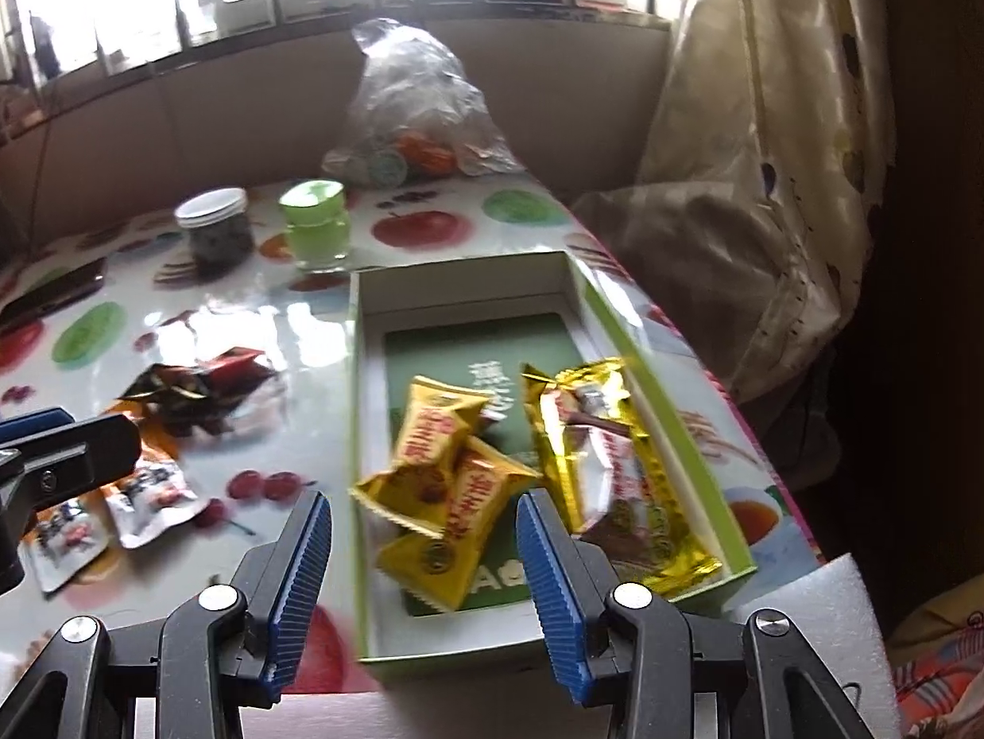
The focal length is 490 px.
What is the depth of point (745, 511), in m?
0.19
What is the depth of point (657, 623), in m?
0.07
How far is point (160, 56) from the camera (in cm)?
52.2
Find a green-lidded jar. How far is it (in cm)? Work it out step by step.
Location: (317, 215)
Edges: (286, 232), (349, 219)
Size in the image = sqrt((349 - 286)^2 + (232 - 219)^2) = 64 px
Actual size: about 5.4 cm
Distance from the camera = focal length * actual size / size in the image = 490 * 5.4 / 64 = 41.3 cm
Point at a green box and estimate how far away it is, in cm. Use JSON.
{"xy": [467, 320], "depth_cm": 32.4}
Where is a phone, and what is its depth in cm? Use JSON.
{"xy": [83, 280], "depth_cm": 44.0}
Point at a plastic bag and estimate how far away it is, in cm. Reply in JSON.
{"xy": [414, 118], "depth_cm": 48.6}
